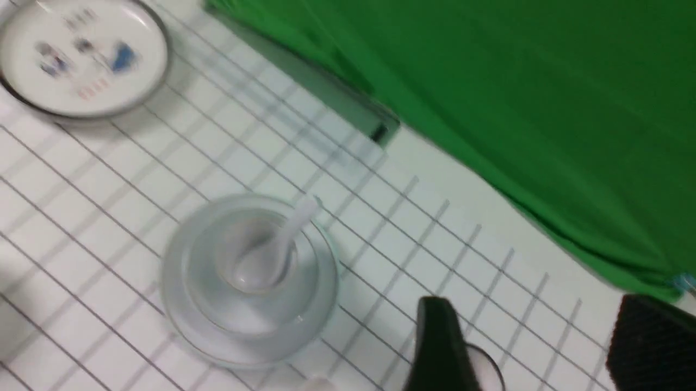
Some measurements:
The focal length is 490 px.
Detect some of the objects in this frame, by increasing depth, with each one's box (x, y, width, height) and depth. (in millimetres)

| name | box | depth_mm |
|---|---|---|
| white round plate | [160, 194, 179, 175] | 477 |
| white round plate | [182, 211, 140, 126] | 497 |
| white spoon | [226, 196, 94, 97] | 502 |
| green cloth | [208, 0, 488, 300] | 514 |
| white round plate | [0, 0, 170, 118] | 579 |

